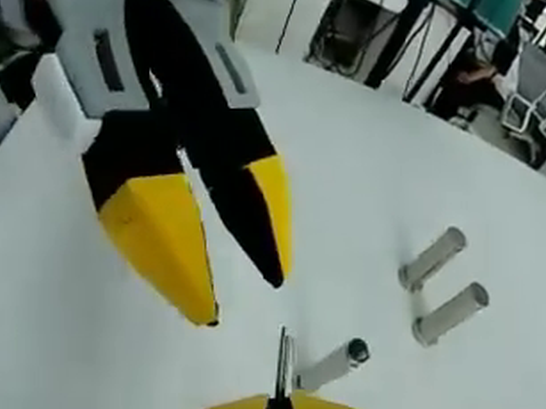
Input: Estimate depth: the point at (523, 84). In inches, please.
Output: 75.4 in.
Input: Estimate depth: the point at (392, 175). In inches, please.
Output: 15.7 in.
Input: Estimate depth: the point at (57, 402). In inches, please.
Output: 6.0 in.
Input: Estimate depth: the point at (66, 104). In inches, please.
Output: 3.8 in.
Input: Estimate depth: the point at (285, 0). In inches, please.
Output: 66.9 in.
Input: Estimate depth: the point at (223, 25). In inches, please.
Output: 6.0 in.
